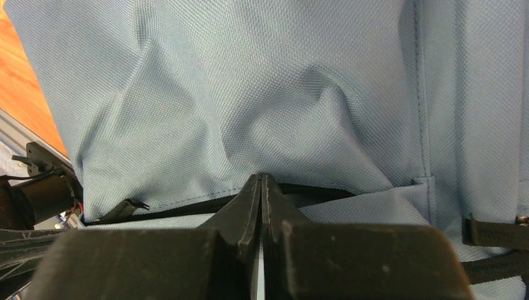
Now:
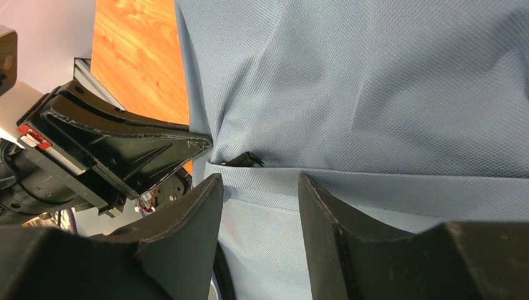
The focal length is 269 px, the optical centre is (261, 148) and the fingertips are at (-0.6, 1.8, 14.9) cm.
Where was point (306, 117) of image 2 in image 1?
[186, 147]
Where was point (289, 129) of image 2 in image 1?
[171, 162]
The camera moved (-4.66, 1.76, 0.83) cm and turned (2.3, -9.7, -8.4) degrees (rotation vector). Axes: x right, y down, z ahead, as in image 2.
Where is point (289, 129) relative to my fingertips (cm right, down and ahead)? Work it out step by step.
Same point in image 1: (171, 162)
Lens distortion: small
With the camera's turn undone = (171, 162) rotated by (-2.3, 9.7, 8.4) degrees = (217, 163)
Disparity in x = 217 − 289 = -72 px
Pixels from centre = 217 − 261 = -44 px
Depth = (focal length × move right − pixels from centre × move ahead) ÷ disparity = (269 × (-4.66) − (-44) × 0.83) ÷ (-72) = (-1253.54 − (-36.52)) ÷ (-72) = -1217.02 ÷ (-72) = 16.9 cm
Right of the camera = (x − centre x) × depth ÷ focal length = (289 − 261) × 16.9 ÷ 269 = 1.8 cm
Down from the camera = (y − centre y) × depth ÷ focal length = (129 − 148) × 16.9 ÷ 269 = -1.2 cm
Offset = (right, down, depth) − fingertips = (1.8, -1.2, 16.9) − (-0.6, 1.8, 14.9) = (2.4, -3.0, 2.0) cm
Between the fingers? no
